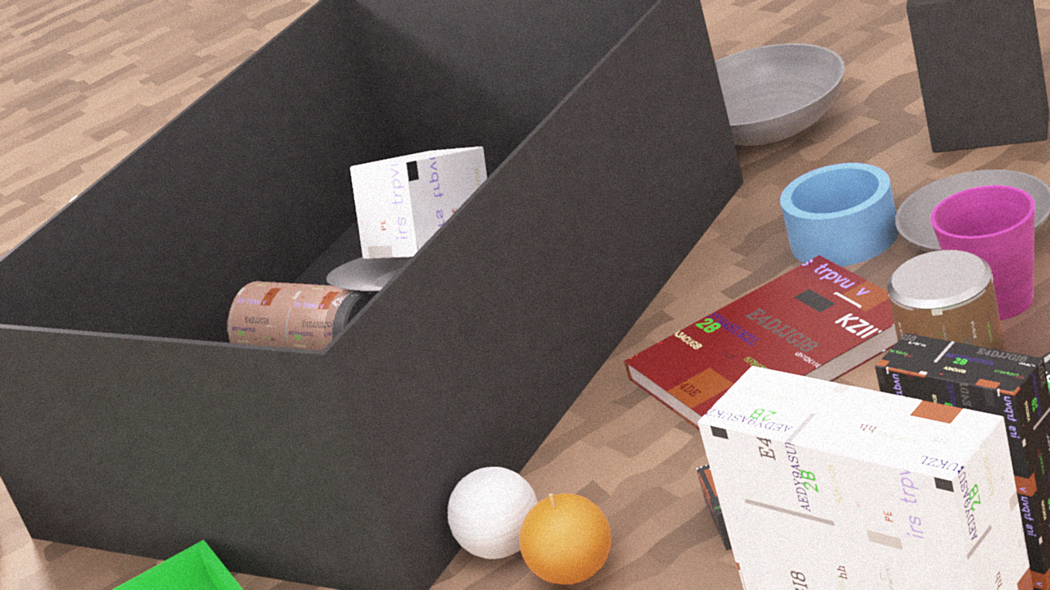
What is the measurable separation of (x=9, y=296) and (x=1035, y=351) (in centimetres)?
81.7

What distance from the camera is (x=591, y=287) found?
155.9 cm

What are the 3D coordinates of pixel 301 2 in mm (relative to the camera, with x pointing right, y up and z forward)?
(-301, 394, 2556)

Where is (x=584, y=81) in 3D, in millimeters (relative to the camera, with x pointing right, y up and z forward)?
(48, 173, 1535)

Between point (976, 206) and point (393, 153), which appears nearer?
point (976, 206)

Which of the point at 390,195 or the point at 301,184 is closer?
the point at 390,195

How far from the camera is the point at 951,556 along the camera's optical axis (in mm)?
1019

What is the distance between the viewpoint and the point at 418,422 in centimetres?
136.4

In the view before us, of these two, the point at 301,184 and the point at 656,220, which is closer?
the point at 656,220

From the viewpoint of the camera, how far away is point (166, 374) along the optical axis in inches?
53.79

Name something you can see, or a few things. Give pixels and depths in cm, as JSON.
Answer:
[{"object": "cup", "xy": [997, 247], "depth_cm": 143.8}, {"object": "bowl", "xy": [778, 89], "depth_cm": 191.3}]

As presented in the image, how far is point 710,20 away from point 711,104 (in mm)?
436

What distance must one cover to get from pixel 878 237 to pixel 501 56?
17.18 inches

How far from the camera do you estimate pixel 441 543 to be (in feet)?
4.579

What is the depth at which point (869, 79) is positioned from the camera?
6.239 feet

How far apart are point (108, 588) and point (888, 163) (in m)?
0.791

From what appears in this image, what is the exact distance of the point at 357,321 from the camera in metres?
1.297

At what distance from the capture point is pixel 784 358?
148.3cm
